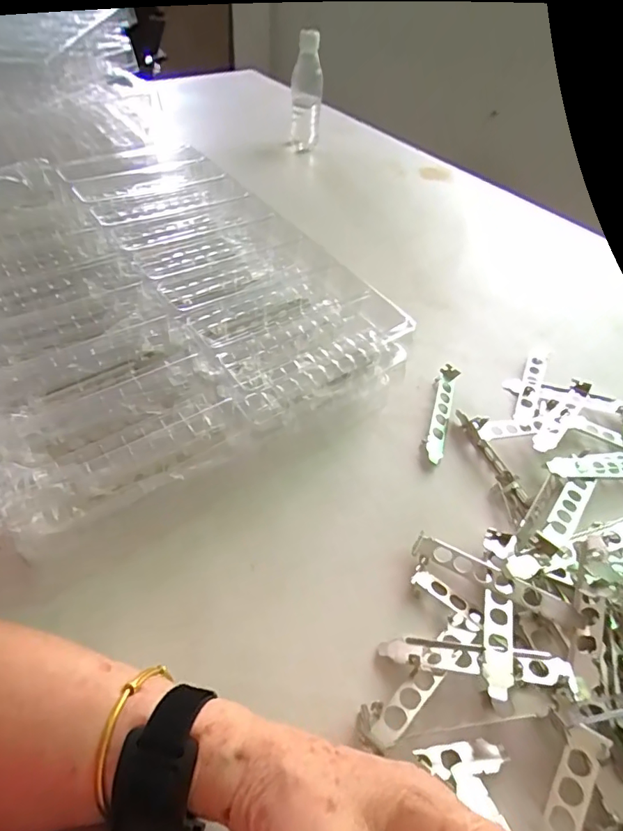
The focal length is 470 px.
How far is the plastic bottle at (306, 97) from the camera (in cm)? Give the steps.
Edges: (307, 29), (306, 151)
Physical size ≈ 21.8 cm
Size in pixels = √((307 - 306)² + (151 - 29)²) = 122 px
Depth = focal length × physical size / size in pixels = 470 × 21.8 / 122 = 84.0 cm
